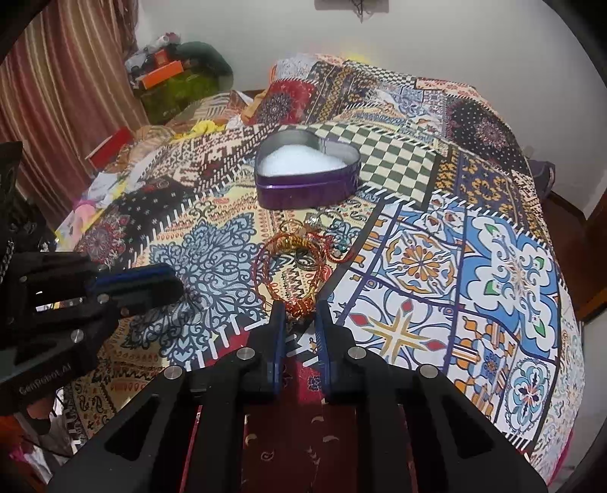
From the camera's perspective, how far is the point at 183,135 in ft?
1.837

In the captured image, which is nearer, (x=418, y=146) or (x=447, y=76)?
(x=418, y=146)

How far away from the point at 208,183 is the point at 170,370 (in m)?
0.242

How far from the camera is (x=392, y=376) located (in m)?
0.065

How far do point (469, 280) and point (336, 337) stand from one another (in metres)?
0.125

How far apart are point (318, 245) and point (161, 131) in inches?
40.47

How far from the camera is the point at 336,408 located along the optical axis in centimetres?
8.9

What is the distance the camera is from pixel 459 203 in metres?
0.195

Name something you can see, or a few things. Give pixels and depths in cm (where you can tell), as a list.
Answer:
- striped curtain (57, 76)
- bed (474, 247): 15.9 cm

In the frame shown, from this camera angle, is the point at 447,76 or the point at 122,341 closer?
the point at 122,341

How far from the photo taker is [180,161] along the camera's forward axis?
30.0cm

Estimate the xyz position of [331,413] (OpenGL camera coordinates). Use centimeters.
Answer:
(1.6, -7.4, -8.7)

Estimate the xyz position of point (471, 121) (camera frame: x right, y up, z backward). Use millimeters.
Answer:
(463, 341, -414)

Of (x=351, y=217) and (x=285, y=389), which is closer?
(x=285, y=389)

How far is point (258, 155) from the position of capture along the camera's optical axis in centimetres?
20.4

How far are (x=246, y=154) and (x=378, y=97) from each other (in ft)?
1.360

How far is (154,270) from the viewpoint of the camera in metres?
0.117

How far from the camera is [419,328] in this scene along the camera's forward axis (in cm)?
11.8
